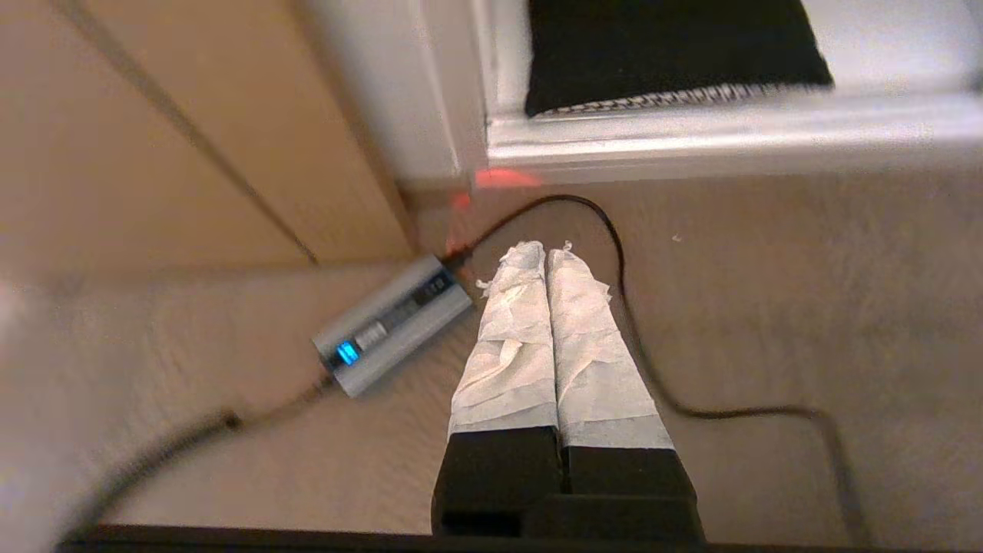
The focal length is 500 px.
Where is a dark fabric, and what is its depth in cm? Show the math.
Pixel: (619, 48)
Opposite edges: (533, 58), (822, 58)
Apparent size = 822 − 533 = 289 px
Actual size ≈ 41.2 cm
Distance from the camera = focal length × actual size ÷ apparent size = 500 × 41.2 ÷ 289 = 71.3 cm
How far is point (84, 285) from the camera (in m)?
0.845
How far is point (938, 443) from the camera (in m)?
0.639
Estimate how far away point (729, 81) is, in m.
0.707
